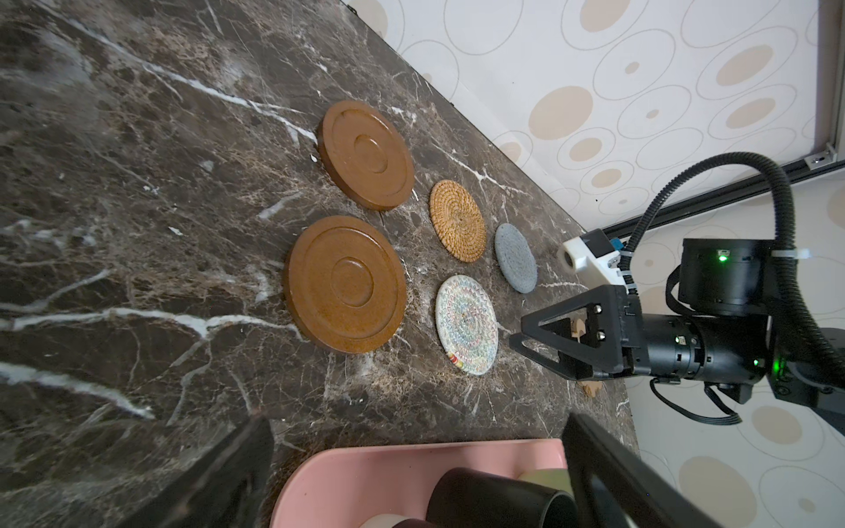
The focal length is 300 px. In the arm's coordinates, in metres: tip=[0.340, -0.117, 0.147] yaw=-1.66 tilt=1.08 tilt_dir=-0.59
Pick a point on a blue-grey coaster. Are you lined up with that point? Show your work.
Blue-grey coaster: at (515, 258)
Spot straight below the gripper: (268, 421)
Offset right in the picture ≈ 0.318 m
Offset up in the picture ≈ 0.199 m
Picture right, in the arm's axes = (cos(yaw), sin(yaw)) = (cos(-1.66), sin(-1.66)) = (-0.089, -0.996)
Picture up, in the arm's axes = (-sin(yaw), cos(yaw)) = (0.996, -0.089)
Move = offset right × picture right + offset up × picture up = 0.318 × (-0.089, -0.996) + 0.199 × (0.996, -0.089) = (0.170, -0.334) m
Goal = tip + move = (0.340, -0.117) + (0.170, -0.334) = (0.510, -0.451) m
Distance to move = √(0.170² + (-0.334)²) = 0.375 m
Lined up (within 0.02 m)? 0.375 ≥ 0.02, so no
